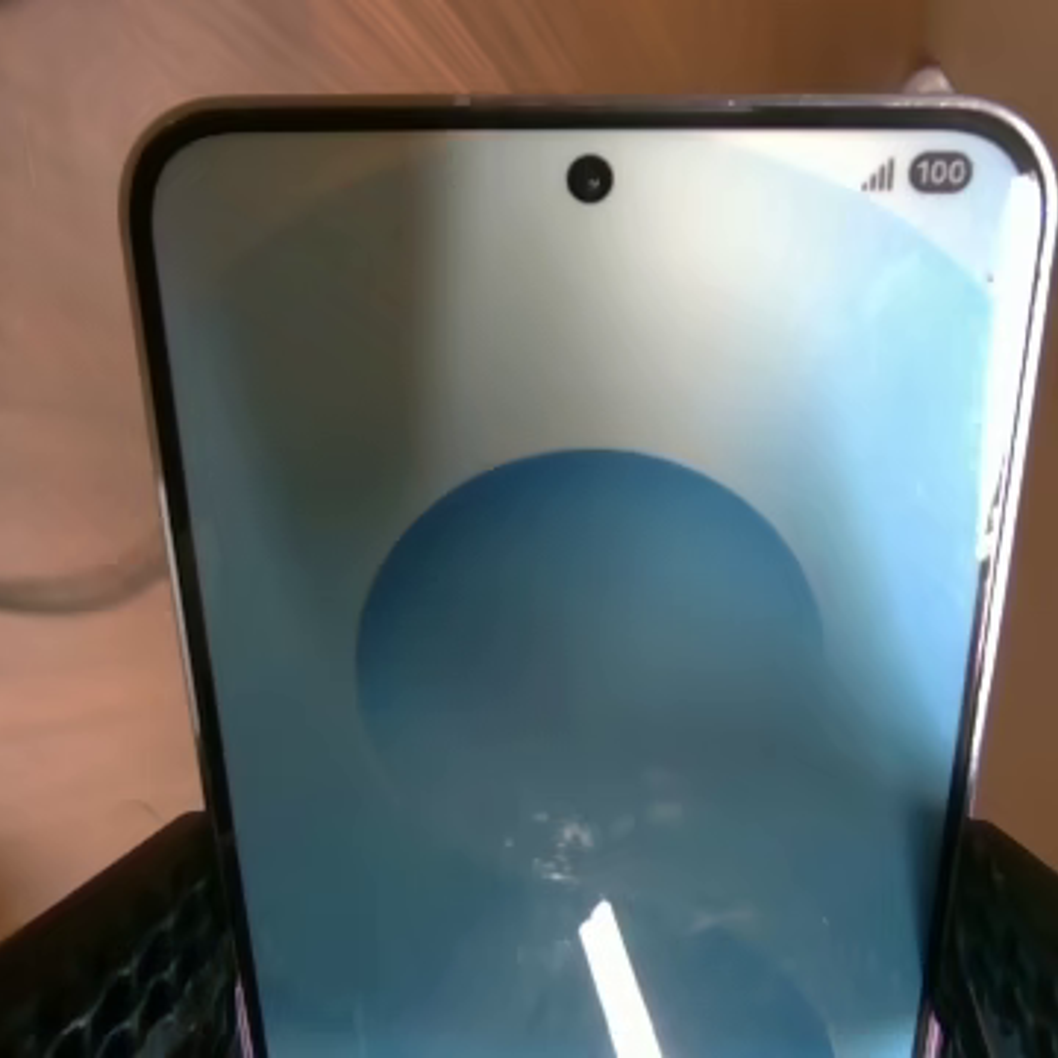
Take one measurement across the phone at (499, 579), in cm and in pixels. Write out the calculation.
Real size: about 7.0 cm
Opposite edges: (176, 581), (1002, 576)
Size in pixels = sqrt((1002 - 176)^2 + (581 - 576)^2) = 826 px
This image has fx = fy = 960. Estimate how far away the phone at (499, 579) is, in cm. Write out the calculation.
Depth = focal length * real size / size in pixels = 960 * 7.0 / 826 = 8.1 cm
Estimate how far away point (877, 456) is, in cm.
7.8
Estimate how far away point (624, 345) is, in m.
0.08
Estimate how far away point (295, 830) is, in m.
0.09
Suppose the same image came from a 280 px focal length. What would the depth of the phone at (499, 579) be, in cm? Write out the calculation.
Depth = focal length * real size / size in pixels = 280 * 7.0 / 826 = 2.4 cm
